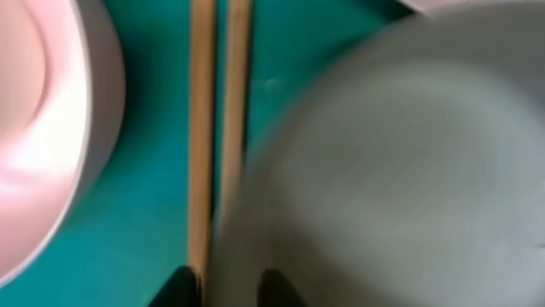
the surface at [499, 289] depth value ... 14 centimeters
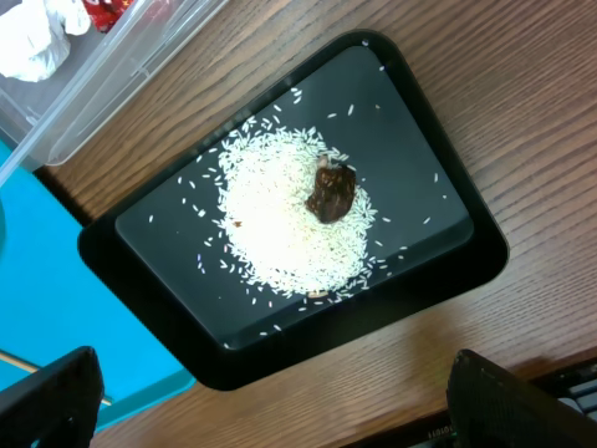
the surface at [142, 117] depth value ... 29 centimeters
